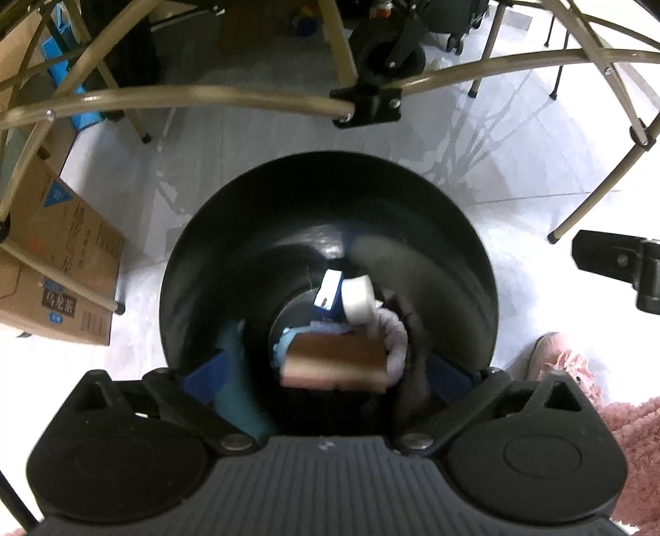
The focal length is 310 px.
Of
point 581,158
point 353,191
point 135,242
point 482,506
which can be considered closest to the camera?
point 482,506

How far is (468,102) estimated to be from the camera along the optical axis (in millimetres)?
624

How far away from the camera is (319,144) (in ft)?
1.875

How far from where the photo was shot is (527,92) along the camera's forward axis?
66.3cm

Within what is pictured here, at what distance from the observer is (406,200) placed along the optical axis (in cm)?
22.8

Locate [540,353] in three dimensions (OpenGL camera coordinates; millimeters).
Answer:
(333, -122, -389)

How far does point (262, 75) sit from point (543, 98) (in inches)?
33.09

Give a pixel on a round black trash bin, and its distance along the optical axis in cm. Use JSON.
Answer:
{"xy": [248, 215], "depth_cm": 23.7}

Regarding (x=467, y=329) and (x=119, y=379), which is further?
(x=119, y=379)

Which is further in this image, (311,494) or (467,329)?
(467,329)

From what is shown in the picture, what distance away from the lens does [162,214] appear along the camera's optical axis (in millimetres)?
531

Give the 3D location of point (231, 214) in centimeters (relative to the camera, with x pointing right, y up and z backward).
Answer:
(-7.4, 4.7, -22.4)

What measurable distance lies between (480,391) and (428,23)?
3.009 feet

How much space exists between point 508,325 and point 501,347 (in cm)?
4.0

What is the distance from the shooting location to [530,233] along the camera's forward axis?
496mm

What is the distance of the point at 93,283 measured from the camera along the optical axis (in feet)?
1.333

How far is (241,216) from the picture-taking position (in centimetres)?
23.2

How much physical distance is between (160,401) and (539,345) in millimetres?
519
